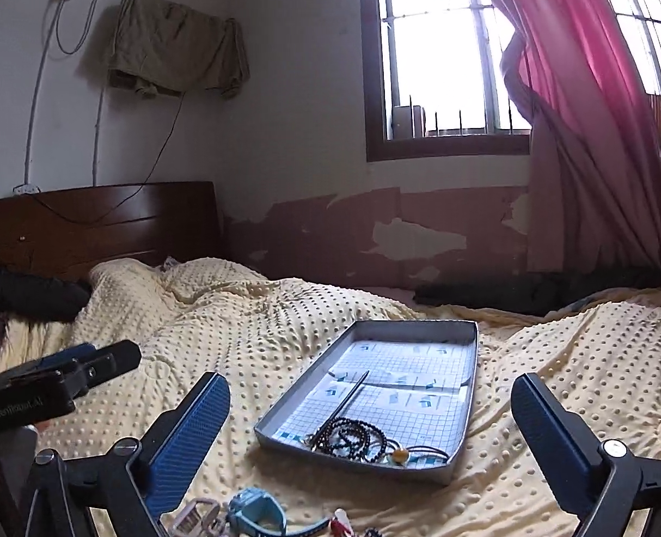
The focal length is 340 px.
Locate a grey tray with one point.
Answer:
(466,435)

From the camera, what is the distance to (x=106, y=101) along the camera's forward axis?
1.125 metres

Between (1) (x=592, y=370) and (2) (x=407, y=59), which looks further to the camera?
(2) (x=407, y=59)

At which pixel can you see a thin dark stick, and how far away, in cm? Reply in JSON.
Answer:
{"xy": [340, 409], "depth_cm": 42.6}

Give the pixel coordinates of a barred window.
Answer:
[441, 49]

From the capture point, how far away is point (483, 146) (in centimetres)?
107.8

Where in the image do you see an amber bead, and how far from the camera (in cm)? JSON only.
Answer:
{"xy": [399, 455], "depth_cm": 31.5}

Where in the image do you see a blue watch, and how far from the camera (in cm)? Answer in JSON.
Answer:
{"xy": [262, 512], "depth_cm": 27.2}

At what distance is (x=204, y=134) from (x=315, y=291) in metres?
1.309

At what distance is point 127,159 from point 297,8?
3.664ft

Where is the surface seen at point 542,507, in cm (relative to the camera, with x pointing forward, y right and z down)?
(20.3, 18.9, 22.3)

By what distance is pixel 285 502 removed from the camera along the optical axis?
29.5cm

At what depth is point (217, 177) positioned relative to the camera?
5.743ft

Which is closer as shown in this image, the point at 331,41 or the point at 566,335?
the point at 566,335

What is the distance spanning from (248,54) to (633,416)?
6.706 feet

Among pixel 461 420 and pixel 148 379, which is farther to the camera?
pixel 148 379

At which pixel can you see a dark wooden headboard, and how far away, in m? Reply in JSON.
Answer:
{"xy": [82, 223], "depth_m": 1.065}

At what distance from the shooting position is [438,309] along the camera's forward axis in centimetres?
101.1

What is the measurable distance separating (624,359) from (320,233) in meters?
1.279

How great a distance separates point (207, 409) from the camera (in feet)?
0.315

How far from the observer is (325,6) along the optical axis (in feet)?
4.176

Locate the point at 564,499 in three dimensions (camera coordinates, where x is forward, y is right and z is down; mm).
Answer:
(53, 57, 58)

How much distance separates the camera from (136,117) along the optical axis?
127.3cm
